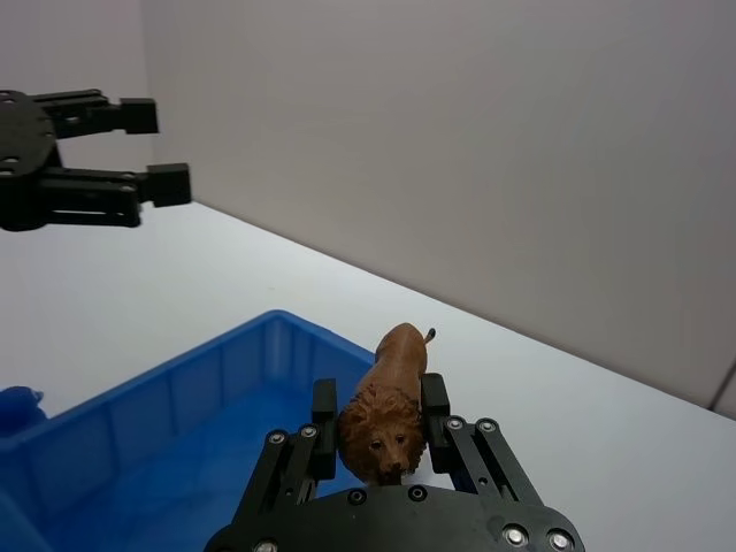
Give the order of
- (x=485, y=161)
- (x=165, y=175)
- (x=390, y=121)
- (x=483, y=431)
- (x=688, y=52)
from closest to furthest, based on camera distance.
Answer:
(x=483, y=431) → (x=165, y=175) → (x=688, y=52) → (x=485, y=161) → (x=390, y=121)

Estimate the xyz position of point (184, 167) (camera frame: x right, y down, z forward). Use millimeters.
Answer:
(-88, -53, 217)

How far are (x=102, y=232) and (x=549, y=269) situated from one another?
25.12 inches

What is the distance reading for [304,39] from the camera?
0.625 metres

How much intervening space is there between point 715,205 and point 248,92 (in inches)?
24.87

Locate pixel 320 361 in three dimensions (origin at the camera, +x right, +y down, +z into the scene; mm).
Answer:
(-41, 75, 401)

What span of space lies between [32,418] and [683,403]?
0.614 m

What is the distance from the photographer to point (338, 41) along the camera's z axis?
599mm

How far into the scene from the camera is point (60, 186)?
19.0cm

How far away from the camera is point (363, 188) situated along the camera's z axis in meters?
0.650

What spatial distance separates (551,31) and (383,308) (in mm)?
362

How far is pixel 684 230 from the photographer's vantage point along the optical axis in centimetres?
44.6

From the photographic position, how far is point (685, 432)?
0.440 m

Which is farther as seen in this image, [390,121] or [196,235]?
[196,235]

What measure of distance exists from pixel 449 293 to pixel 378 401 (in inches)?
18.91

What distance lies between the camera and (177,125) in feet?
2.753

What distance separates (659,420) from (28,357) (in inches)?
24.78

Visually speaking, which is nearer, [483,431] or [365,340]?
[483,431]

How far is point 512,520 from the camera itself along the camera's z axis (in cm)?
10.2

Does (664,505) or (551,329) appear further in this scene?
(551,329)

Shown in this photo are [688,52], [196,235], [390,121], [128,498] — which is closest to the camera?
[128,498]

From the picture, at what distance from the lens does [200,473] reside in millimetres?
338

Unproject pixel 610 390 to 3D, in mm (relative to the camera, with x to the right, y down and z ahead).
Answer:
(265, 124, 488)
